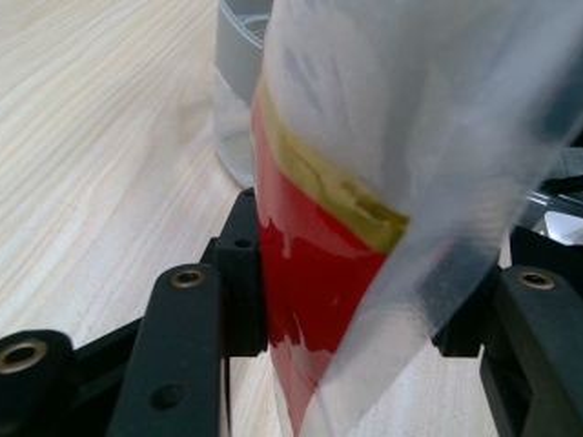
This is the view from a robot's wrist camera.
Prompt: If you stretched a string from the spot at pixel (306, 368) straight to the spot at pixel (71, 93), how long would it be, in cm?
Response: 29 cm

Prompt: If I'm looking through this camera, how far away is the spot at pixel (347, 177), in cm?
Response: 7 cm

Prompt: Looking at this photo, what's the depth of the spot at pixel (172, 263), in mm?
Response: 223 mm

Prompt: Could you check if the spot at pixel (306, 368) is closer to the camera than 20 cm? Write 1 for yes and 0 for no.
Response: 1

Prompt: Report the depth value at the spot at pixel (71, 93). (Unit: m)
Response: 0.29 m

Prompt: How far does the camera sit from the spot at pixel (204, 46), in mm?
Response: 359 mm

